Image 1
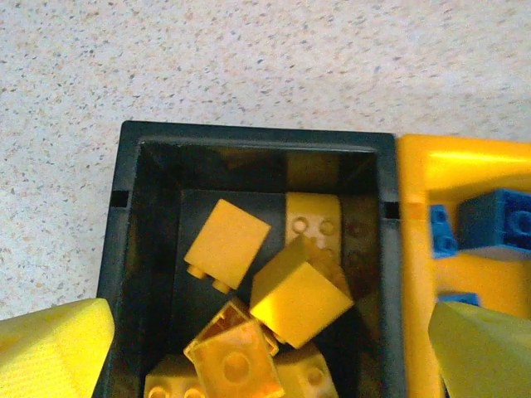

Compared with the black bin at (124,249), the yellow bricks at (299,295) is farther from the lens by two centimetres.
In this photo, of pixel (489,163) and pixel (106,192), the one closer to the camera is pixel (489,163).
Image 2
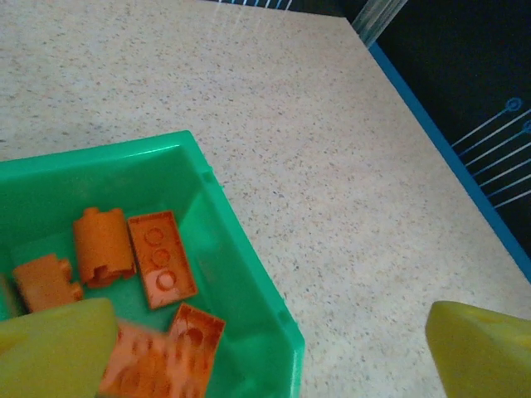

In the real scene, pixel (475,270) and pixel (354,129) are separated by twenty-two centimetres, point to point.
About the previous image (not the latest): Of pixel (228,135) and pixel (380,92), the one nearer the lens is pixel (228,135).
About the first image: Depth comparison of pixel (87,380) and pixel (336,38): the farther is pixel (336,38).
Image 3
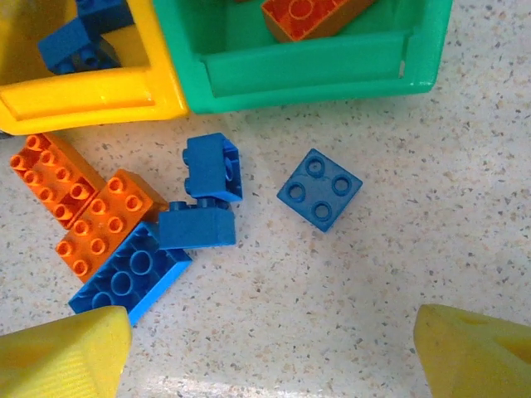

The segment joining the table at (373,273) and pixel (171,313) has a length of twelve centimetres.
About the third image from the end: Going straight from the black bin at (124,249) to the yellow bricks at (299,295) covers eight centimetres.
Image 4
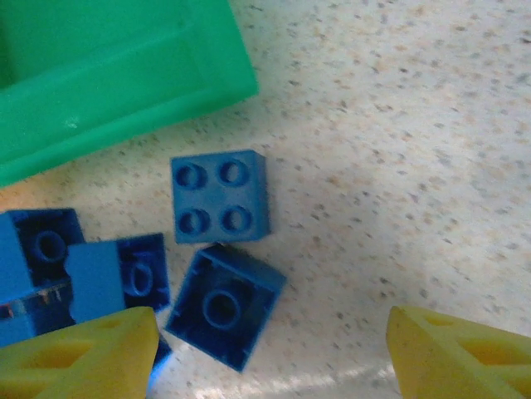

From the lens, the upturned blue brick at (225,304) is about twelve centimetres away.
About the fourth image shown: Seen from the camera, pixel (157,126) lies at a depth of eleven centimetres.
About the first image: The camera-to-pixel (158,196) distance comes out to sixteen centimetres.
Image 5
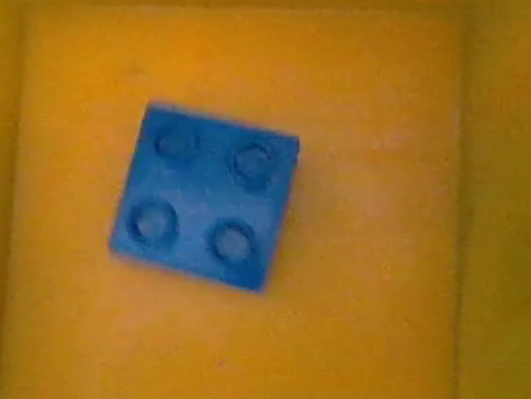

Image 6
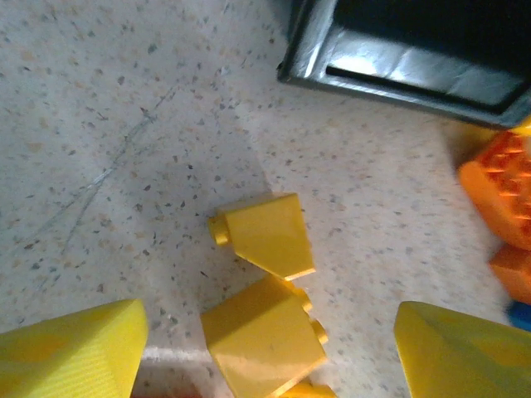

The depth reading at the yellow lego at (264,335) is twelve centimetres.
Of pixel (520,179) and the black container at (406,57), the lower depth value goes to the black container at (406,57).
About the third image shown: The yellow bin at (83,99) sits seventeen centimetres from the camera.
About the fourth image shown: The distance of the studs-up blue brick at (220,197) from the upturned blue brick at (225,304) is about four centimetres.
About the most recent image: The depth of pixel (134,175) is fourteen centimetres.
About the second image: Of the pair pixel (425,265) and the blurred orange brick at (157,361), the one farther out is pixel (425,265).
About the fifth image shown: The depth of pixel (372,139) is eighteen centimetres.
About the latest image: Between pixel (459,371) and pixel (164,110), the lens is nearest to pixel (459,371).
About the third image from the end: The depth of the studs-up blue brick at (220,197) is eleven centimetres.
